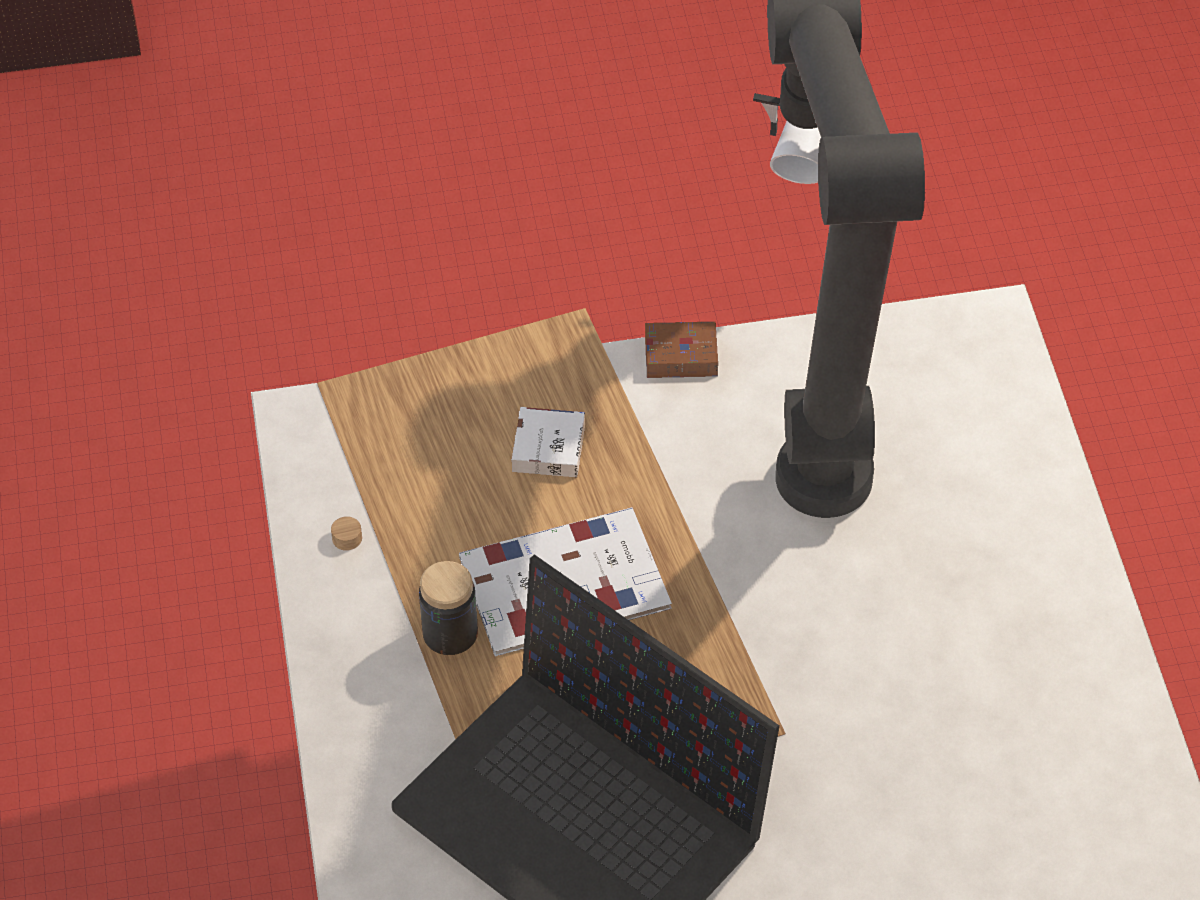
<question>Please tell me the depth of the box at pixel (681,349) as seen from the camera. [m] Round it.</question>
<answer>3.7 metres</answer>
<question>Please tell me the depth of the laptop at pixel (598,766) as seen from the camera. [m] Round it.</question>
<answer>3.3 metres</answer>
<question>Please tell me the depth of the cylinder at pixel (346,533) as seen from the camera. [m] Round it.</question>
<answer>3.5 metres</answer>
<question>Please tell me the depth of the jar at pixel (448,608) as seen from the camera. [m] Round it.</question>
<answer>3.3 metres</answer>
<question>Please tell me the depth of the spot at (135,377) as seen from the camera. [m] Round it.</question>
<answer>4.6 metres</answer>
